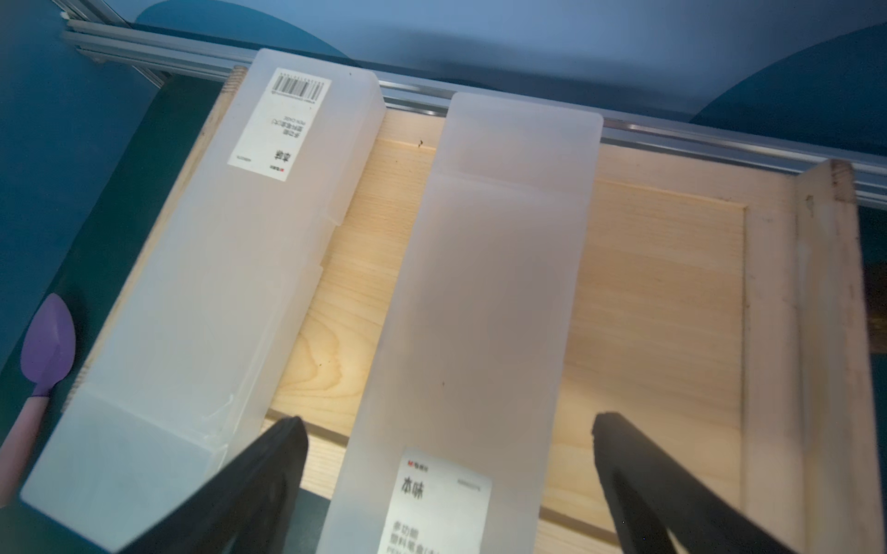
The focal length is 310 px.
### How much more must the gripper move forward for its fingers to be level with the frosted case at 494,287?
52 millimeters

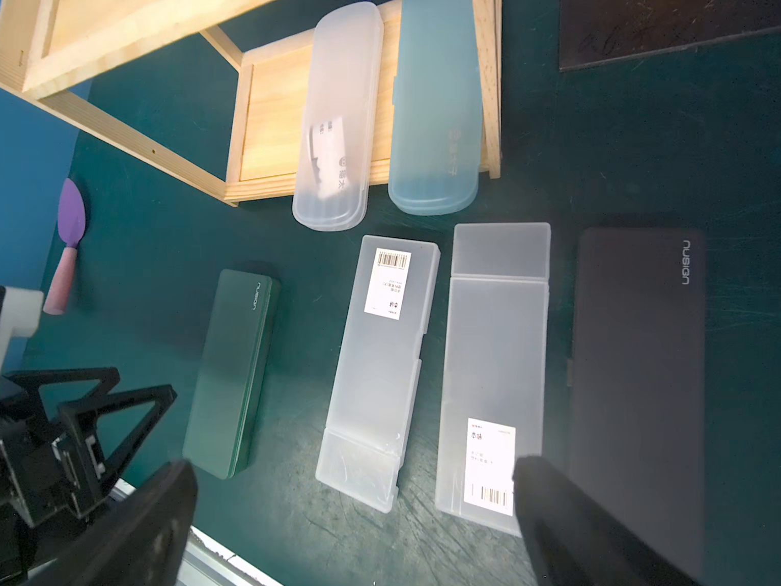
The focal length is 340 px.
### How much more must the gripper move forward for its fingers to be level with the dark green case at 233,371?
232 millimeters

